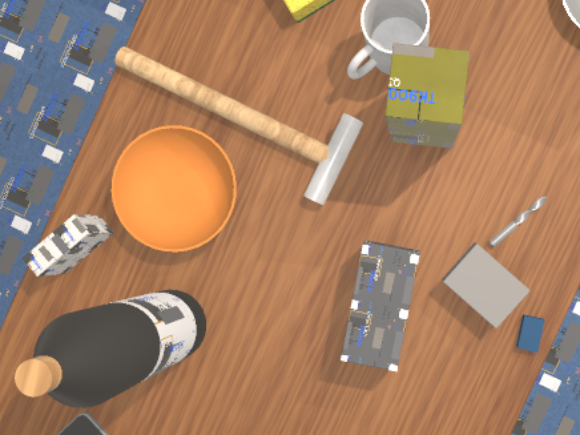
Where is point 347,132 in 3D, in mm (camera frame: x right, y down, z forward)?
(70, -101, 835)

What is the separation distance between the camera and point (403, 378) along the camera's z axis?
843 mm

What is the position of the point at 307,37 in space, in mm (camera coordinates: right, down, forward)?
(24, -220, 872)

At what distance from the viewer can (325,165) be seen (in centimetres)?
83.9

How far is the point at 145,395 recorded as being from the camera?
0.90m

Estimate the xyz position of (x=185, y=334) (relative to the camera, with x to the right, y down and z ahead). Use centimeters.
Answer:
(-11.5, 13.2, 81.2)

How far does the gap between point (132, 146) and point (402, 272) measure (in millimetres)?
352

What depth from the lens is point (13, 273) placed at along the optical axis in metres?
1.76

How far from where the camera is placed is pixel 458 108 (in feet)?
2.13

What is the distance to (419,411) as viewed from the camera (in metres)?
0.84

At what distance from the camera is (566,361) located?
152.2 centimetres

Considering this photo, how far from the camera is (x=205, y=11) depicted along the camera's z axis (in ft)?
2.94

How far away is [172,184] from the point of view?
2.938 feet
